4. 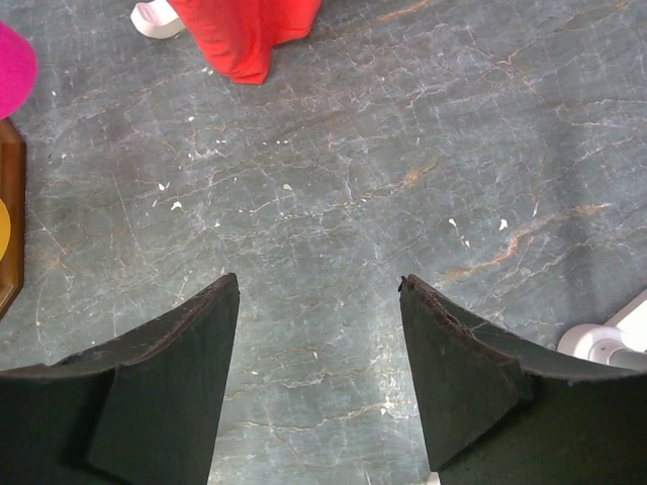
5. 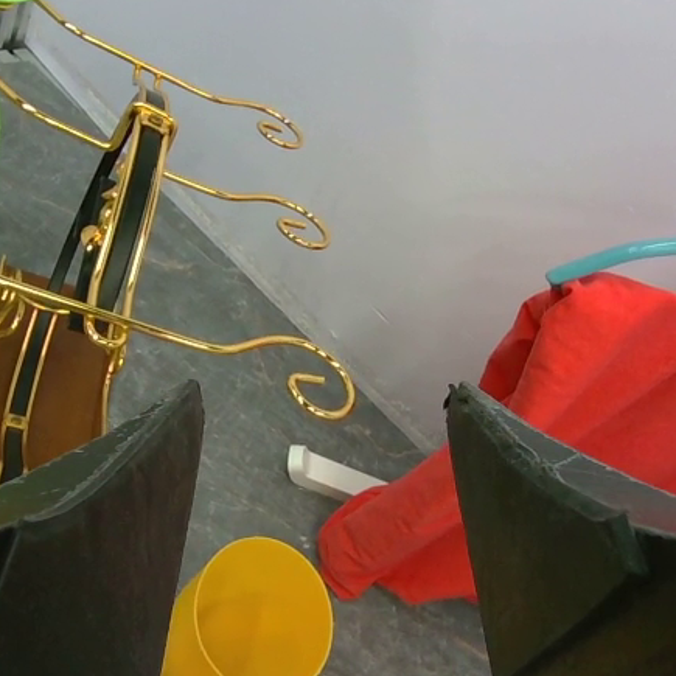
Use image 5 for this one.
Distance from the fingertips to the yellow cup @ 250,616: 0.30 metres.
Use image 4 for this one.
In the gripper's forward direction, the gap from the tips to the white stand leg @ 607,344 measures 0.06 metres.
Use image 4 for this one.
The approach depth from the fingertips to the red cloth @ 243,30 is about 0.27 metres.
